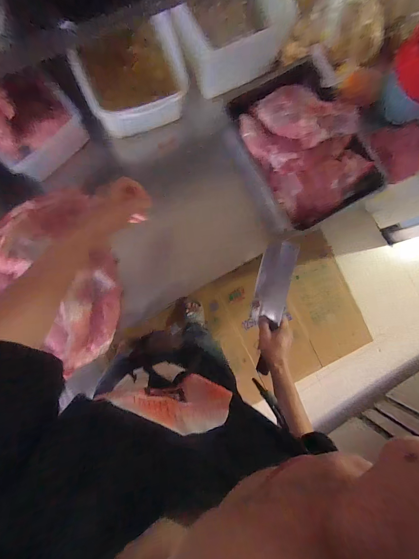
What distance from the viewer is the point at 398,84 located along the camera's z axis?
0.62m

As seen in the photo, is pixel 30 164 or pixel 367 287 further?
pixel 367 287

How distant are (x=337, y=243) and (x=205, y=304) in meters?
1.02

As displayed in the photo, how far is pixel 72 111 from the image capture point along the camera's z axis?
1.881 feet

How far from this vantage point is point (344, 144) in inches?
24.72

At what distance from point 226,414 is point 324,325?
4.144 feet

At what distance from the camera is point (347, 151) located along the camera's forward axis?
2.085 ft

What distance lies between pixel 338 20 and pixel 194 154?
46.2 cm

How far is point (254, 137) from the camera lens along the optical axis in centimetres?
60.4

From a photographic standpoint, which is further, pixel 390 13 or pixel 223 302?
pixel 223 302

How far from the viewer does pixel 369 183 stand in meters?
0.65

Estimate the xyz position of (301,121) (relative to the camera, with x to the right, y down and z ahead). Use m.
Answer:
(0.202, -0.346, 0.565)

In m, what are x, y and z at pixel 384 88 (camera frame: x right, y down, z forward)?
(0.440, -0.481, 0.649)

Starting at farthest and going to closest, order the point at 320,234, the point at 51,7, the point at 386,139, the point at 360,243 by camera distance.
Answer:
the point at 360,243 > the point at 320,234 > the point at 386,139 > the point at 51,7

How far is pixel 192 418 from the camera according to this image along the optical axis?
287mm

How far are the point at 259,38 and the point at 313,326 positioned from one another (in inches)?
48.89

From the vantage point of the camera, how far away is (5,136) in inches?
20.17

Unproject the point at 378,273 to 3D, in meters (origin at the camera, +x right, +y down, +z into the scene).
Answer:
(1.039, -0.039, 1.589)

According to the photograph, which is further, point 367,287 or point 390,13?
point 367,287

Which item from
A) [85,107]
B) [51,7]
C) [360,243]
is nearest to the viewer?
[51,7]

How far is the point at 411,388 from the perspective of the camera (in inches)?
59.24

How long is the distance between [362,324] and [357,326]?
0.112ft

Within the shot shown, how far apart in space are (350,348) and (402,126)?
1.12m
